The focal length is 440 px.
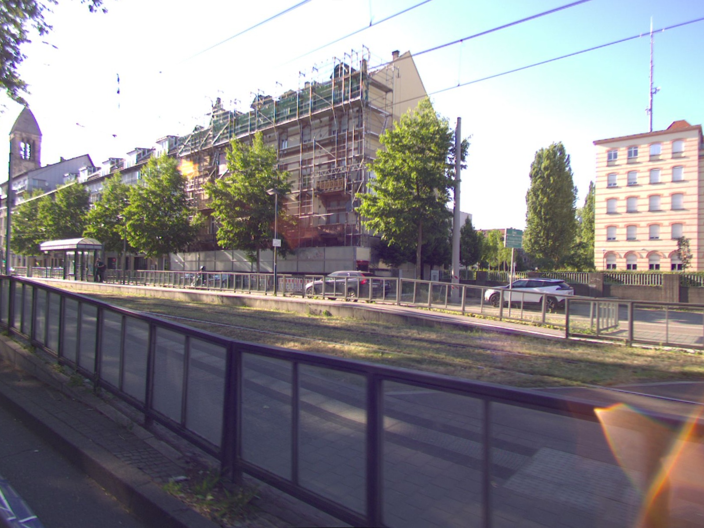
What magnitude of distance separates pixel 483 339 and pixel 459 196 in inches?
677

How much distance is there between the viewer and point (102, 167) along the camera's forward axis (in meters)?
69.6

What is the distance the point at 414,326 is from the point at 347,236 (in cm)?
2317

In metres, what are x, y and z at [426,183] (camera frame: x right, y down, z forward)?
(4.10, -4.35, 24.46)

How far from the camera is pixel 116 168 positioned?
6839 centimetres

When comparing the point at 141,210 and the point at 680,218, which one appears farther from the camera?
the point at 680,218

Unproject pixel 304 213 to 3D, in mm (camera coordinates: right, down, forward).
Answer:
(-4277, -4391, 39211)

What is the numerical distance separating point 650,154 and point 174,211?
214ft

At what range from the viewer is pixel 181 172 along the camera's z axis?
53078mm

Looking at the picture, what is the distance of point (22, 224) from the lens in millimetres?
71350

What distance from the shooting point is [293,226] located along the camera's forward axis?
37.2 m

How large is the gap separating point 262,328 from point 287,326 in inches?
29.5

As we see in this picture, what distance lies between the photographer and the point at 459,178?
25.7 m

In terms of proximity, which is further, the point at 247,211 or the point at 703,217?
the point at 703,217

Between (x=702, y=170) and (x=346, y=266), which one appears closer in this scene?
(x=346, y=266)

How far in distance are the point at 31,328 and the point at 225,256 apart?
37.5m

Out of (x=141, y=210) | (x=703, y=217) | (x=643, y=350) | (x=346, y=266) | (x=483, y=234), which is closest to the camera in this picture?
(x=643, y=350)

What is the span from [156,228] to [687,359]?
45507 mm

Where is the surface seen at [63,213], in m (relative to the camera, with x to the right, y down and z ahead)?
(-41.04, -7.04, 61.27)

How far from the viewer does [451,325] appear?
1140 centimetres

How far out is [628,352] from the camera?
328 inches

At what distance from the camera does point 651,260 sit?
6430 centimetres

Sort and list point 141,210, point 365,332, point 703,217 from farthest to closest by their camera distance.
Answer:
point 703,217 > point 141,210 > point 365,332
